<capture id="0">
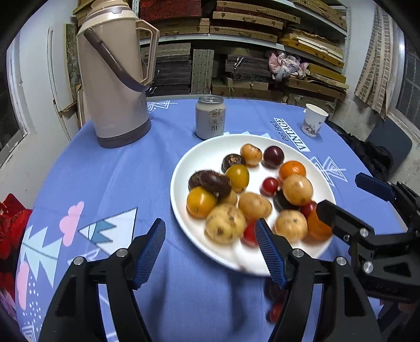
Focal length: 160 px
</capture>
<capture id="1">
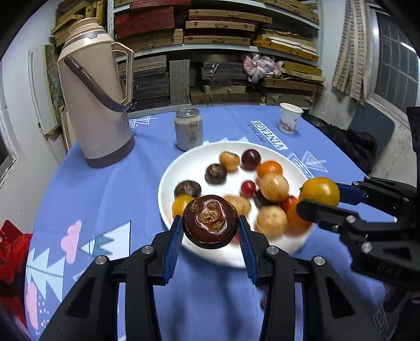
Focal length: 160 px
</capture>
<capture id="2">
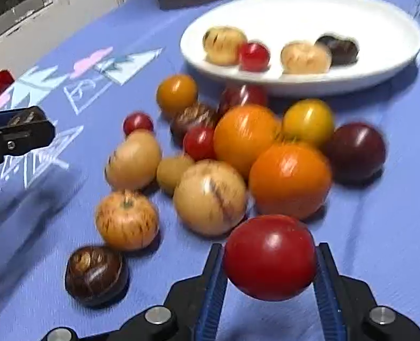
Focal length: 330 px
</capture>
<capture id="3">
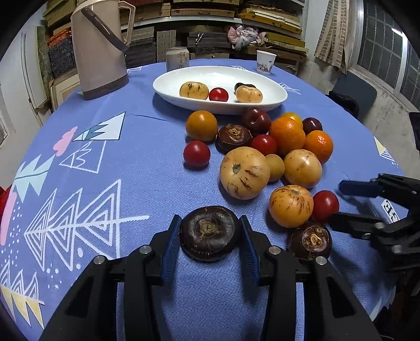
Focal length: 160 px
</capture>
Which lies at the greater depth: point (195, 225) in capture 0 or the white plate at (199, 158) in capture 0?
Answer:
Of point (195, 225) in capture 0 and the white plate at (199, 158) in capture 0, the more distant from the viewpoint is the white plate at (199, 158) in capture 0.
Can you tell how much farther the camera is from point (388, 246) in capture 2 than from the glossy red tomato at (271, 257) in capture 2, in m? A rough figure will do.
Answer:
The distance from the camera to point (388, 246) in capture 2 minus the distance to the glossy red tomato at (271, 257) in capture 2 comes out to 0.06 meters.
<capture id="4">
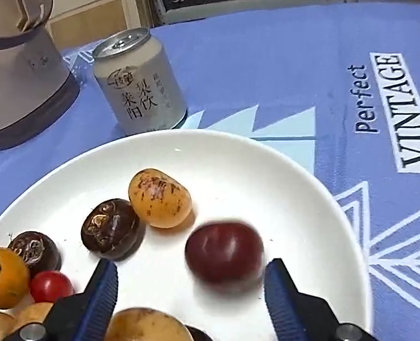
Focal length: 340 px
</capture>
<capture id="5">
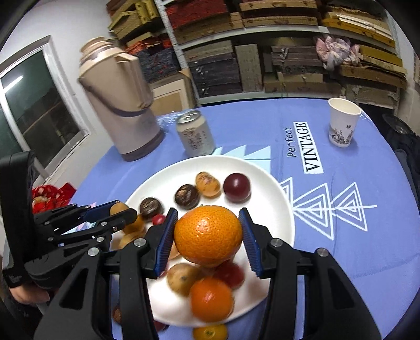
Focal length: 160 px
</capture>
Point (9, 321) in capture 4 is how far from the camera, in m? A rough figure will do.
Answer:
The distance between the camera and point (9, 321) in capture 4 comes out to 0.16 meters.
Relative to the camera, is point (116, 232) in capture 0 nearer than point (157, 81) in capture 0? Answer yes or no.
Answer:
Yes.
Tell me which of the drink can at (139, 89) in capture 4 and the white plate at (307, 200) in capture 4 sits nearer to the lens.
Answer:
From the camera's viewpoint, the closer of the drink can at (139, 89) in capture 4 and the white plate at (307, 200) in capture 4 is the white plate.
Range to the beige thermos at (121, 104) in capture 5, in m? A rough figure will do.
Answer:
The beige thermos at (121, 104) in capture 5 has a depth from the camera of 0.33 meters.
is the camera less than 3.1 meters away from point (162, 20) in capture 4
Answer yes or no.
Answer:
Yes.
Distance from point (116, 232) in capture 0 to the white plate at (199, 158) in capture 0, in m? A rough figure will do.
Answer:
The real-world distance between the white plate at (199, 158) in capture 0 and point (116, 232) in capture 0 is approximately 0.18 meters.
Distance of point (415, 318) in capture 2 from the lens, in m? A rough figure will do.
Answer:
Point (415, 318) in capture 2 has a depth from the camera of 0.13 meters.
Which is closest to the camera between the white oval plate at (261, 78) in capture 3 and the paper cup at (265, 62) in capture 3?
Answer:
Of the white oval plate at (261, 78) in capture 3 and the paper cup at (265, 62) in capture 3, the lower depth value goes to the white oval plate.
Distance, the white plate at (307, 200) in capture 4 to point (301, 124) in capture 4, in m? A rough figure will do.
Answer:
The segment joining the white plate at (307, 200) in capture 4 and point (301, 124) in capture 4 has a length of 0.11 meters.
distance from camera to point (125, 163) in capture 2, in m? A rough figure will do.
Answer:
Looking through the camera, point (125, 163) in capture 2 is about 0.22 meters away.
